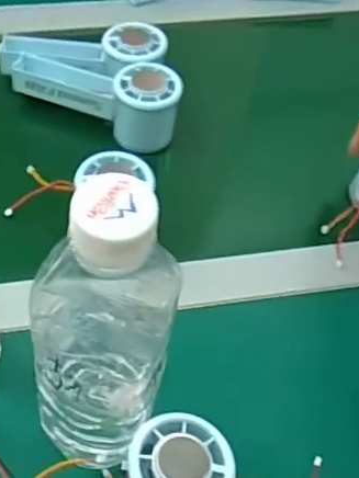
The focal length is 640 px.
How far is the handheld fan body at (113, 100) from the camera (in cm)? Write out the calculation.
Opposite edges: (11, 82), (183, 93)
True size ~ 15.2 cm
Size in pixels = sqrt((183 - 11)**2 + (93 - 82)**2) = 172 px
Depth = focal length * true size / size in pixels = 640 * 15.2 / 172 = 56.6 cm
